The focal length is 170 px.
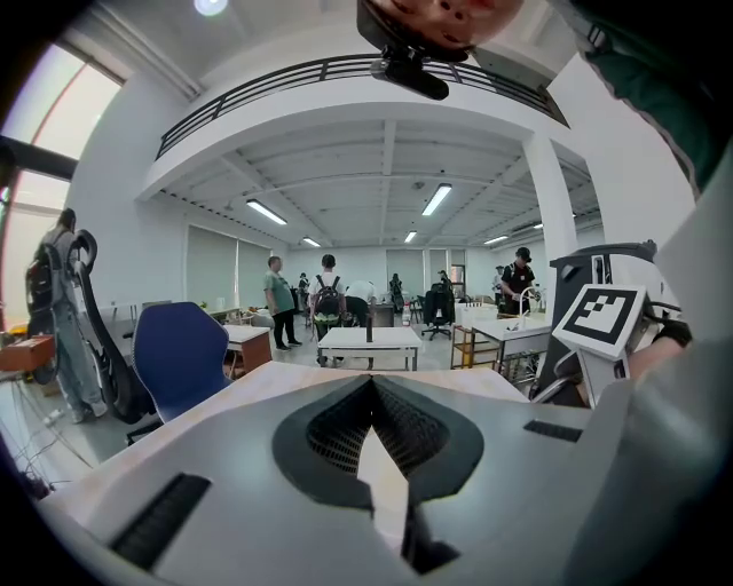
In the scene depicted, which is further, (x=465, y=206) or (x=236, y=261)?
(x=236, y=261)

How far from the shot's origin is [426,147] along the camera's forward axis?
1.696m

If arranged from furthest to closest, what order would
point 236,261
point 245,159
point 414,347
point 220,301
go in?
point 236,261
point 220,301
point 245,159
point 414,347

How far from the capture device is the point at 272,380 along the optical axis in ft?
1.120

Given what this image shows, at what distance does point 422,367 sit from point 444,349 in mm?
789

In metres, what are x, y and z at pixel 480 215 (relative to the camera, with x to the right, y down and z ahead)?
(2.782, -1.911, 3.663)

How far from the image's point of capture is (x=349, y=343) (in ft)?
3.641

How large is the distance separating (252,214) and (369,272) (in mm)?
3281

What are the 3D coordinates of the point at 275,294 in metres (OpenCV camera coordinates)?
(-1.477, 0.038, 2.553)

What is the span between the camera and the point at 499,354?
1065mm

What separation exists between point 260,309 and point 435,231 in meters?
5.427

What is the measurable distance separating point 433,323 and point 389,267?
2111mm

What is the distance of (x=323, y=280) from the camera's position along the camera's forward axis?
2.124 metres

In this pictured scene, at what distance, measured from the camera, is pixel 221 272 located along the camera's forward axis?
3.311 metres

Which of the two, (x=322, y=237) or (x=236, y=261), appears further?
(x=322, y=237)

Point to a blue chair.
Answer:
(178, 354)

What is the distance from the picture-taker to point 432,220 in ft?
13.863

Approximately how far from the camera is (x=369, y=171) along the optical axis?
7.335ft
